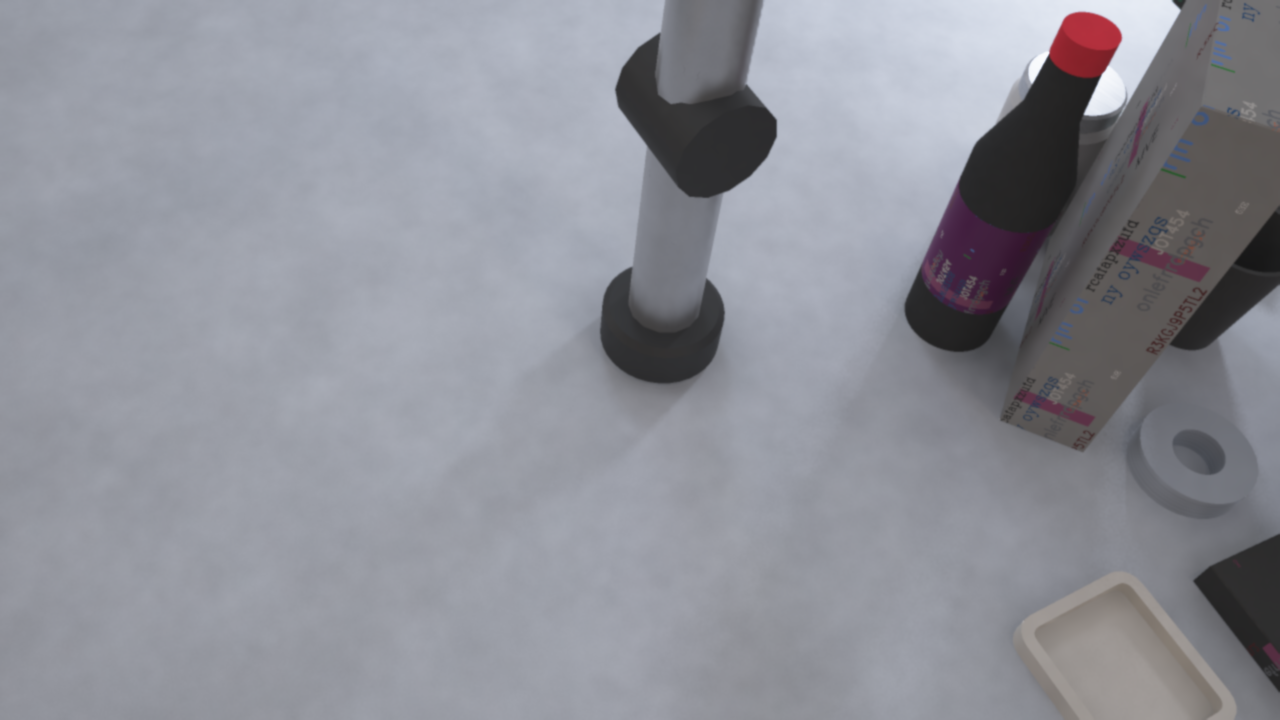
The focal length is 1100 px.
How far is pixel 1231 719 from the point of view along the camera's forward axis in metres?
0.575

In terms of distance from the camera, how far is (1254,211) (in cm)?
50.9

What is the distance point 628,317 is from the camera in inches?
26.31

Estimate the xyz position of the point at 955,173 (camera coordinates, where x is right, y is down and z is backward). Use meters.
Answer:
(0.233, -0.138, -0.816)

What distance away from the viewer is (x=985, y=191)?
24.24 inches

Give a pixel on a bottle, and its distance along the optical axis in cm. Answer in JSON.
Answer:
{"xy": [1010, 194], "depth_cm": 60.6}

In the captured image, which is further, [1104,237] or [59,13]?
[59,13]

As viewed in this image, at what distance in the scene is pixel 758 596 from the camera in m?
0.607

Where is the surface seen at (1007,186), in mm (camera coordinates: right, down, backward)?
(202, -95, -605)

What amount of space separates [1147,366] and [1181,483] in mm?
91

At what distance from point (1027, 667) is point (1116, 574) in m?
0.077

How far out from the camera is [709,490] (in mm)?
643

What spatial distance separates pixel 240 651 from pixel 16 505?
15.7 cm

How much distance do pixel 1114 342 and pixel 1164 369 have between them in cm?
14.9

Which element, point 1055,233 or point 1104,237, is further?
point 1055,233

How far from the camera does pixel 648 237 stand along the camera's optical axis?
60.7 cm

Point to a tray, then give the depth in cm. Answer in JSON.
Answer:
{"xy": [1119, 657], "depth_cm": 60.0}

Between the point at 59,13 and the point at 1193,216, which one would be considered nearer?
the point at 1193,216

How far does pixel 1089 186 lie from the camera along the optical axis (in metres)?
0.701
